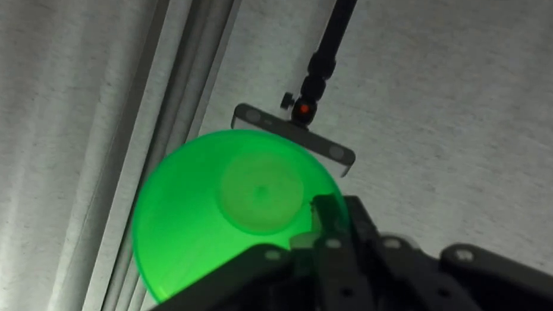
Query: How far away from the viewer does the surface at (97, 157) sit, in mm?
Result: approximately 1208 millimeters
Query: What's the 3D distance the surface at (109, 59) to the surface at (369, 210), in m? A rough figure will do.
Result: approximately 0.79 meters
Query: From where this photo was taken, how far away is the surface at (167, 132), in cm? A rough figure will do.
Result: approximately 115 centimeters
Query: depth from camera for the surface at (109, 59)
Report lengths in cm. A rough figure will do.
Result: approximately 115 centimeters
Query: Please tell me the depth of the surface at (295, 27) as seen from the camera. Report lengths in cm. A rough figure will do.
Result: approximately 101 centimeters
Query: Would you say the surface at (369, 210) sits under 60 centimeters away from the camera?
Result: no
